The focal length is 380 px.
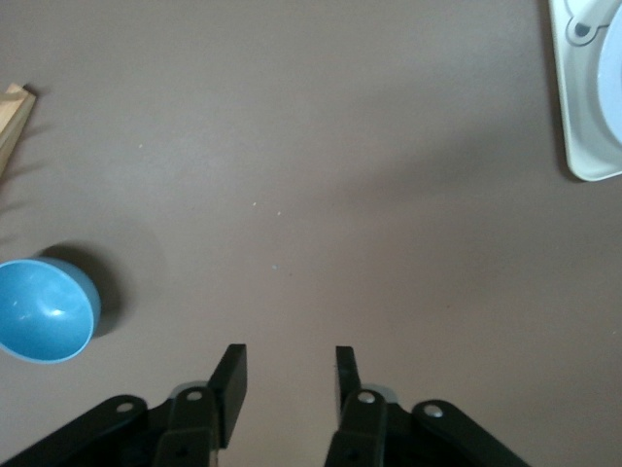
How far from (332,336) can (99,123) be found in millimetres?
391

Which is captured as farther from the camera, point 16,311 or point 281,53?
point 16,311

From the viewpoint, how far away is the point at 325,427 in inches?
21.82

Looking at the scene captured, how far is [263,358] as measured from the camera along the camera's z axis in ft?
1.710

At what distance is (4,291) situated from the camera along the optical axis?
0.449m

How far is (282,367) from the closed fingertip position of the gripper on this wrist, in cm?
38.2

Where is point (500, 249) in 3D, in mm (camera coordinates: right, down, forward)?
(239, 15, 483)

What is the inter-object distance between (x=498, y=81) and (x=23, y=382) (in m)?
0.737

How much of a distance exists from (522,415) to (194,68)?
2.125 feet

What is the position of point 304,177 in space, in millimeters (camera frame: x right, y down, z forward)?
(-11, -72, 454)

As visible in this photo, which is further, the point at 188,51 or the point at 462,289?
the point at 462,289

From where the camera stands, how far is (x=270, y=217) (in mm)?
467

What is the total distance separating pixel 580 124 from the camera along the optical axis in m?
0.438

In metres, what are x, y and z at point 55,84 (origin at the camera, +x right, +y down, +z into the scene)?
(-0.292, -0.173, 0.422)

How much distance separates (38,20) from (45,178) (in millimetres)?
171

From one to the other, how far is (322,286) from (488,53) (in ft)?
1.103

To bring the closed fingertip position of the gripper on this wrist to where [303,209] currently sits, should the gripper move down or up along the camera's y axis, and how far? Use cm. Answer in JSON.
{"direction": "up", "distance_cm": 9.7}

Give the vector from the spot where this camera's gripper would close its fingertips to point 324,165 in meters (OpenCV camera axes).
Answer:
(0.022, -0.148, 0.286)

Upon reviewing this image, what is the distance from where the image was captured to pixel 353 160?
0.449m

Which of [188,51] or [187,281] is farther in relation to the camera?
[187,281]

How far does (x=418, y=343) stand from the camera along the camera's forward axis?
1.701ft

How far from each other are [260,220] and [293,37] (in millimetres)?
211

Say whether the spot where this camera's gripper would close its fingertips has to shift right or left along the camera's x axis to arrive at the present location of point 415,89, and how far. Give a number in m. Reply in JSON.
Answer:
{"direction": "right", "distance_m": 0.126}

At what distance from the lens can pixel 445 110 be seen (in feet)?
1.427

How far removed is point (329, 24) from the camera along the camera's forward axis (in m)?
0.409
